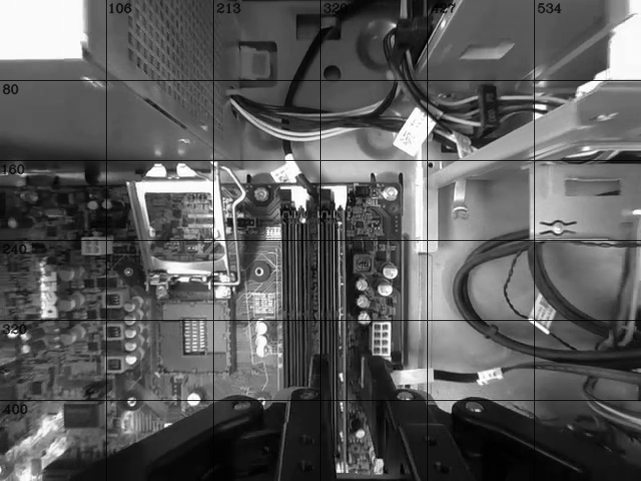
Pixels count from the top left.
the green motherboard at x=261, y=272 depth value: 22.3 centimetres.
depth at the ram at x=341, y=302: 19.9 centimetres.
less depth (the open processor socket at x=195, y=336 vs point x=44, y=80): Point x=44, y=80.
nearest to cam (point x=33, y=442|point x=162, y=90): Point x=162, y=90.
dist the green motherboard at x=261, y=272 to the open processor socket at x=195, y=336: 5.3 centimetres.
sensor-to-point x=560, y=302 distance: 20.4 centimetres.
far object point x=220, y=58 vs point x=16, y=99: Point x=220, y=58.
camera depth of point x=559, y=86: 20.5 centimetres.
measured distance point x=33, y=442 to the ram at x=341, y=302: 19.9 centimetres.
